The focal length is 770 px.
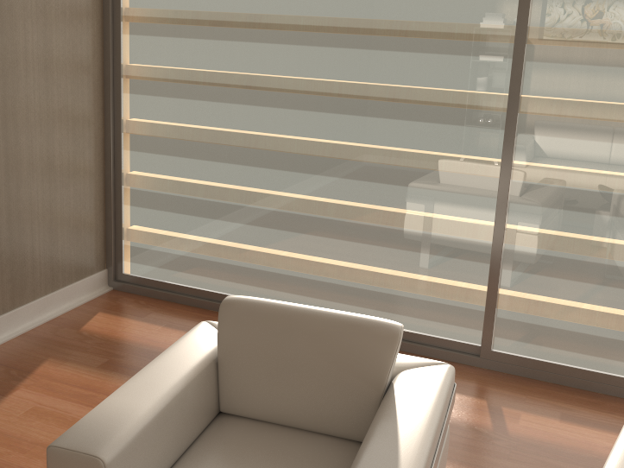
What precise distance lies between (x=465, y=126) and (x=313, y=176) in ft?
2.66

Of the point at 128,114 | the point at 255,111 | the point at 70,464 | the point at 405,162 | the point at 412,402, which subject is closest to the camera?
the point at 70,464

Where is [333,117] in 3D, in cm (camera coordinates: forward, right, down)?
(377, 11, -58)

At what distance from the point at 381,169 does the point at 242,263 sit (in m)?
0.96

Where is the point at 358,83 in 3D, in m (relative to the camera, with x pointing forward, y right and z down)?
(3.68, 0.23, -0.73)

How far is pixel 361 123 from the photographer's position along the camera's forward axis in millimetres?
3721

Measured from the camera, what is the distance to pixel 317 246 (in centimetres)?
397

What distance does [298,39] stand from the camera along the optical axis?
3.74m

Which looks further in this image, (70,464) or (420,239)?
(420,239)

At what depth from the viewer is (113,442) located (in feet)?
6.21

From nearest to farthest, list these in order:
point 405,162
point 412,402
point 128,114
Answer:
1. point 412,402
2. point 405,162
3. point 128,114

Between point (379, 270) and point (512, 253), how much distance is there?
67 cm

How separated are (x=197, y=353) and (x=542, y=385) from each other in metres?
1.91

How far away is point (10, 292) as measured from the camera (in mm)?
3795

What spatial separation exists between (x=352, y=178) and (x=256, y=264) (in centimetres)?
74

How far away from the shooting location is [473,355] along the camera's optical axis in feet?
12.4

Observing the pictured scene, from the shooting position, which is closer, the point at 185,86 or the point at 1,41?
the point at 1,41

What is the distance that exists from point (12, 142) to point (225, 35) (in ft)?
3.86

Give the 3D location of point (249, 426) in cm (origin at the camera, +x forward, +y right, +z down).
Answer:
(235, -19, 58)

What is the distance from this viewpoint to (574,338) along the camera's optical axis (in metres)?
3.55

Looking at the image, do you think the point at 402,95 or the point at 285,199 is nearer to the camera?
the point at 402,95

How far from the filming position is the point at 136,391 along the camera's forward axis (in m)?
2.14

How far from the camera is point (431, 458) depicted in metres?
2.00
